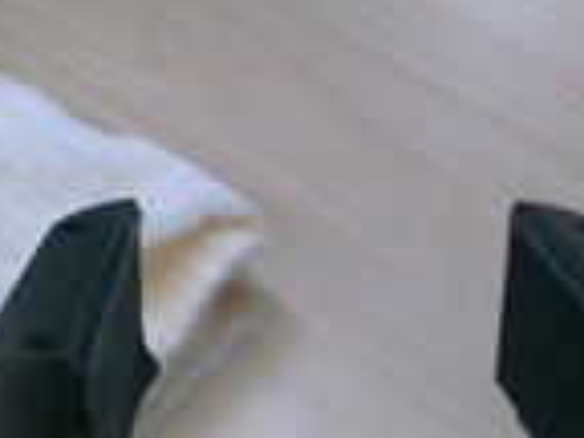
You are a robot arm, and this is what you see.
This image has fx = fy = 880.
Q1. closer to camera: the spot at pixel [358, 427] or the spot at pixel [281, 139]?
A1. the spot at pixel [358, 427]

Q2. Find the distance between the spot at pixel [172, 415] and the spot at pixel [545, 192]. I need it in millimetres.
A2. approximately 121 millimetres

Q3. I want the one farther from the camera, the spot at pixel [545, 192] or the spot at pixel [168, 10].
A3. the spot at pixel [168, 10]

Q4. What's the camera's distance to the spot at pixel [172, 415]? I need it in millimetres.
A4. approximately 221 millimetres

Q5. The spot at pixel [411, 306] is how far from the camera? I need it in millimetres.
A5. approximately 235 millimetres

Q6. Depth reading at the spot at pixel [484, 326]? I need it in millimetres.
A6. approximately 228 millimetres

Q7. Tell me how far it is between the spot at pixel [484, 326] and the spot at pixel [358, 427]. I need it in millimetres.
A7. approximately 43 millimetres

